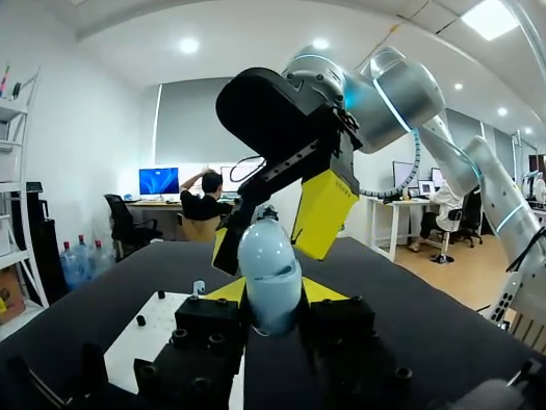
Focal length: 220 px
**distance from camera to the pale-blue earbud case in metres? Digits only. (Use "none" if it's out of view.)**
0.09

